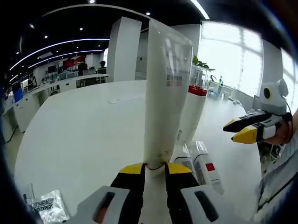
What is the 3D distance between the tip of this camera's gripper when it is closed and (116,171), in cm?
6.9

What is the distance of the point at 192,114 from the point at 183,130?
0.121 feet

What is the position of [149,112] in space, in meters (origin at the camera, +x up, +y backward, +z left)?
(0.005, -0.086, 0.003)

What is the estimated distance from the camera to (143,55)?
2.804 meters

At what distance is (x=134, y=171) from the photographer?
87 mm

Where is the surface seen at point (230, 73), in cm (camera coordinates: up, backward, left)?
(94.2, -144.7, -164.4)

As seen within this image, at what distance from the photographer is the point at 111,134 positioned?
0.215 metres

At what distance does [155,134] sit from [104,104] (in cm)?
35.2

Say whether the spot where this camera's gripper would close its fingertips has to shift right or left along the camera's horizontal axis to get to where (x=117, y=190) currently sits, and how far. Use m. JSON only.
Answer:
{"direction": "left", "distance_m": 0.024}

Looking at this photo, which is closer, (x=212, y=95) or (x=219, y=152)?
(x=219, y=152)

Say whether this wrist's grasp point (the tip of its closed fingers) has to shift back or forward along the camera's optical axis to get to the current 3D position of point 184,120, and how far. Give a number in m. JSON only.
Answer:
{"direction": "forward", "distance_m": 0.054}

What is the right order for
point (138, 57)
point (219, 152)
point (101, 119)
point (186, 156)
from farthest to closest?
point (138, 57) → point (101, 119) → point (219, 152) → point (186, 156)

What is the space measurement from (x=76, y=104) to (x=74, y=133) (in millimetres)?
251

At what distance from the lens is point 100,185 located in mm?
107

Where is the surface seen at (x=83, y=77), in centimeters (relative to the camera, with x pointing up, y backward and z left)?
(91.4, -168.2, 160.3)

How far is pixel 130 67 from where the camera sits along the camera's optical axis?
2.380 meters

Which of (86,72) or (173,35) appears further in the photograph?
(86,72)

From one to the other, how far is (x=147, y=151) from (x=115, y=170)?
78 mm

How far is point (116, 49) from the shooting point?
1.892 metres

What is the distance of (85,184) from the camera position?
0.099 m

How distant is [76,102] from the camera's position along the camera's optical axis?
1.235 ft

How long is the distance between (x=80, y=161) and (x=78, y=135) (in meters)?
0.084

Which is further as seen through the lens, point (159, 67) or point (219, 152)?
point (219, 152)

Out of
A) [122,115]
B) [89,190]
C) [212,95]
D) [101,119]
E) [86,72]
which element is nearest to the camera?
[89,190]

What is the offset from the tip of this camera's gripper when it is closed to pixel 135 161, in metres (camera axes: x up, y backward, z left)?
(-0.027, -0.037, 0.030)

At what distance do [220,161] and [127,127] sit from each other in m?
0.244

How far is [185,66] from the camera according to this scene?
7.8cm
